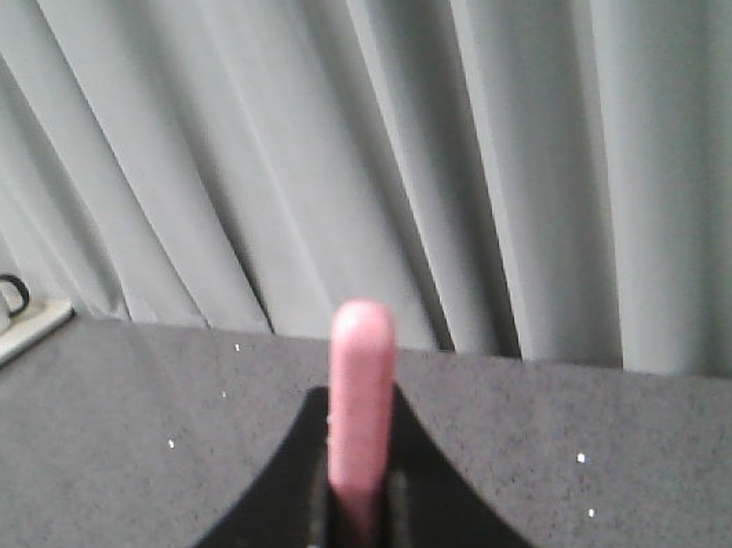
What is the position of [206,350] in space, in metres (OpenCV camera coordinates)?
(-0.176, 0.084, 0.746)

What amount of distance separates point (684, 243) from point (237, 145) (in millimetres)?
382

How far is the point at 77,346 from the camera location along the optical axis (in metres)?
0.842

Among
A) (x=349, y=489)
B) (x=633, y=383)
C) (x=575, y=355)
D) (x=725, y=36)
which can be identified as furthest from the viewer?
(x=575, y=355)

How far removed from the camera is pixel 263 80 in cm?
54.5

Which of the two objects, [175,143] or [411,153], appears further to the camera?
[175,143]

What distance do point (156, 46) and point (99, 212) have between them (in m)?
0.222

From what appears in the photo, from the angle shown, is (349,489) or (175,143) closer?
(349,489)

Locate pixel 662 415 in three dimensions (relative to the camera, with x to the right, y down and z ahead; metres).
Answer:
(0.210, 0.100, 0.494)

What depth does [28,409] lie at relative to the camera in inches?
28.99

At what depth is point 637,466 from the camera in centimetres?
46.0

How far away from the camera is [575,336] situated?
1.920ft

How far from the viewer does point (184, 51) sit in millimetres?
599

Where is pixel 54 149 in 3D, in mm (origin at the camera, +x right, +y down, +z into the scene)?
(-366, -147, 790)

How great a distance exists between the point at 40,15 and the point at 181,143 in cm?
18.6

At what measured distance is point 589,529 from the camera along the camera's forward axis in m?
0.428

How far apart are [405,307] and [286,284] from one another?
0.445ft

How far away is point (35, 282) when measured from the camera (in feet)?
3.088

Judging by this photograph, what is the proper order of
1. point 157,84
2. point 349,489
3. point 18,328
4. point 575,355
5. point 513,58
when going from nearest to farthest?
point 349,489
point 513,58
point 575,355
point 157,84
point 18,328

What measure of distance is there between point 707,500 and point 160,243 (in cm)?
57.4

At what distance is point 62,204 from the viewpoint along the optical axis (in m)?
0.813

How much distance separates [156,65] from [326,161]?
199mm
